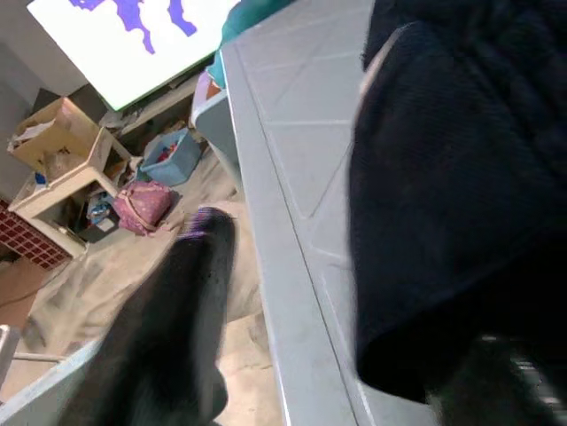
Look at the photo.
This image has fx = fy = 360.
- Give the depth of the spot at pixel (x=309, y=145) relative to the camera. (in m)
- The depth is 0.26 m.
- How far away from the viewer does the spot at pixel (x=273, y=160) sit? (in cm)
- 27 cm or so.
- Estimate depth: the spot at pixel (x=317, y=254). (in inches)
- 7 in.
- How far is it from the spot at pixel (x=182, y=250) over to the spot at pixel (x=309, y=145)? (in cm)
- Straight line: 20 cm.
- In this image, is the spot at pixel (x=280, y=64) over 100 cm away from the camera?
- no
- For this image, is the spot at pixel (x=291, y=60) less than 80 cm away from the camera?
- yes
